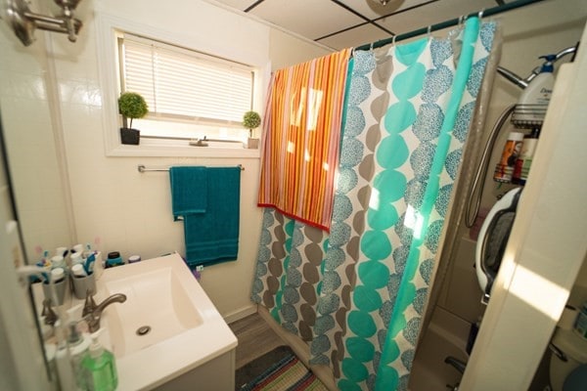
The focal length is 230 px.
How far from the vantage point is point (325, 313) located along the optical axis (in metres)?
1.35

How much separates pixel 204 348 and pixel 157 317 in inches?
17.8

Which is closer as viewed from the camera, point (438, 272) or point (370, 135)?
point (370, 135)

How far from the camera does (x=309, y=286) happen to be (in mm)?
1511

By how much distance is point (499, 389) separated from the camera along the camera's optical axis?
65cm

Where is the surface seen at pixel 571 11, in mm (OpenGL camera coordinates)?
(1418, 940, -1173)

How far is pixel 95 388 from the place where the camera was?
0.64 m

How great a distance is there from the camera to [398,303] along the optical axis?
100 centimetres

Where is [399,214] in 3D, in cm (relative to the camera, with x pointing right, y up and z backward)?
(48, -9, -103)

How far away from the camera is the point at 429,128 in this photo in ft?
2.98

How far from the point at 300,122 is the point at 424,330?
62.7 inches

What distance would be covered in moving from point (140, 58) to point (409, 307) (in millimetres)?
1871

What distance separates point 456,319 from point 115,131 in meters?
2.46

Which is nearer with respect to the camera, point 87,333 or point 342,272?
point 87,333

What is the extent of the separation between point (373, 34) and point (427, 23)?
331mm

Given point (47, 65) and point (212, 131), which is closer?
point (47, 65)

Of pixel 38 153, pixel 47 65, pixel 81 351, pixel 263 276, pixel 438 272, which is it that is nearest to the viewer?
pixel 81 351

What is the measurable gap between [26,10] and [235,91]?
1052 millimetres

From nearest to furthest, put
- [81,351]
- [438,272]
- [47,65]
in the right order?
[81,351] < [47,65] < [438,272]

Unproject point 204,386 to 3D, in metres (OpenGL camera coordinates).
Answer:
(-0.32, -0.69, -0.84)

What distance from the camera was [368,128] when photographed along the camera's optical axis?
111cm

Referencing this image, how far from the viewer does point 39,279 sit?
1.99 feet

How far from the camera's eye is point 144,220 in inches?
54.6
